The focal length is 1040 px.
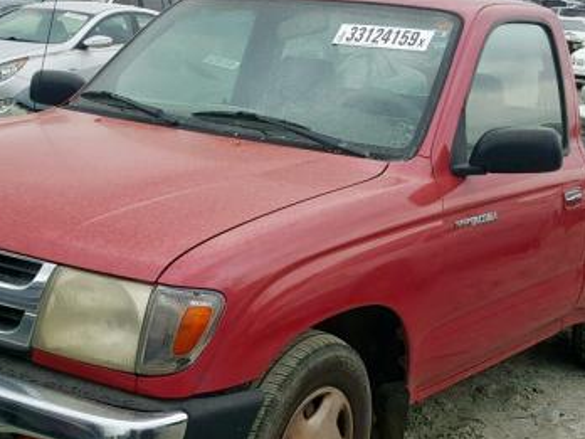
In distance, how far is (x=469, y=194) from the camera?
355 cm

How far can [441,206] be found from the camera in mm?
3388

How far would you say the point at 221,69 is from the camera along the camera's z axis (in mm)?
3921

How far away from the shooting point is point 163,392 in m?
2.49

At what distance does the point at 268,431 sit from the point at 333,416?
38 centimetres

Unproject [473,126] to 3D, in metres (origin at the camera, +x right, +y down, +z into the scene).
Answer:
(0.64, -0.33, 3.72)

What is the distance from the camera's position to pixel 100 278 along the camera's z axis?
2.50m

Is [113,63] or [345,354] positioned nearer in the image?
[345,354]

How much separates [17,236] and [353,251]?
3.11 feet

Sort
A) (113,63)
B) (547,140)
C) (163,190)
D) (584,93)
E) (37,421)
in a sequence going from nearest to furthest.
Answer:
(37,421) < (163,190) < (547,140) < (113,63) < (584,93)

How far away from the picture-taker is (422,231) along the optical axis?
10.8 ft

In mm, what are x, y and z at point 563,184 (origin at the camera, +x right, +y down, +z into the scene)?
(1059, -137, 4148)

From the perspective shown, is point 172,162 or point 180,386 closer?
point 180,386

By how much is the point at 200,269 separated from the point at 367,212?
73 centimetres

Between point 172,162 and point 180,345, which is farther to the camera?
point 172,162

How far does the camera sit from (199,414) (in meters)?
2.50

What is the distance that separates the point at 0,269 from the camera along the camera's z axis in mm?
2619

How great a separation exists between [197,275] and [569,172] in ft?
7.21

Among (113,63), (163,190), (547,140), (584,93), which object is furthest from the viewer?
(584,93)

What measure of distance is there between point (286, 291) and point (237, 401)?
32 cm

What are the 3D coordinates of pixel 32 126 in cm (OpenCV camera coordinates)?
(-96, -34, 377)

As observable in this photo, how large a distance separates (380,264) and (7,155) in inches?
48.5

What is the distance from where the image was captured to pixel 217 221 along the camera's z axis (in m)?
2.73
